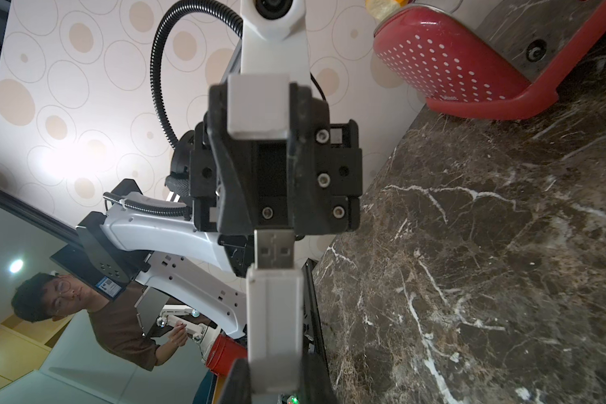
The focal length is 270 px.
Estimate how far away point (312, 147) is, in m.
0.084
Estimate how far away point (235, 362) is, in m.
0.087
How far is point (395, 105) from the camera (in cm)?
68.0
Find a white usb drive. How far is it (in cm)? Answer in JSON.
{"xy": [272, 310], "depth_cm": 8.8}
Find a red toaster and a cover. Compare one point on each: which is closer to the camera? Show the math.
Red toaster: pixel (457, 71), depth ≈ 33.2 cm
Cover: pixel (257, 107), depth ≈ 7.8 cm
Depths: 7.8 < 33.2
Answer: cover
